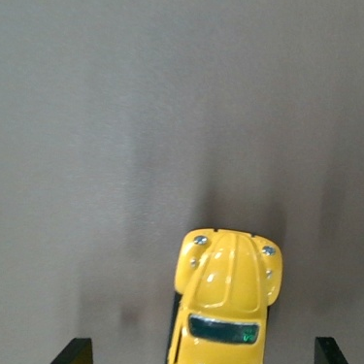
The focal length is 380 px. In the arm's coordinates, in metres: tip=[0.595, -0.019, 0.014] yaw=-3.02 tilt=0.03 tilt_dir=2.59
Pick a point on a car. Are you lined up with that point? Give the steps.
Car: at (217, 333)
Where the gripper would land: (204, 344)
Gap right in the picture ≈ 0.006 m
Gap up in the picture ≈ 0.010 m
Picture right, in the arm's axes = (cos(yaw), sin(yaw)) = (cos(-3.02), sin(-3.02)) = (-0.993, -0.121)
Picture up, in the arm's axes = (-sin(yaw), cos(yaw)) = (0.121, -0.993)
Move = gap right × picture right + gap up × picture up = 0.006 × (-0.993, -0.121) + 0.010 × (0.121, -0.993) = (-0.005, -0.011) m
Goal = tip + move = (0.595, -0.019) + (-0.005, -0.011) = (0.590, -0.030) m
Distance to move = √((-0.005)² + (-0.011)²) = 0.012 m
Lined up (within 0.02 m)? 0.012 < 0.02, so yes
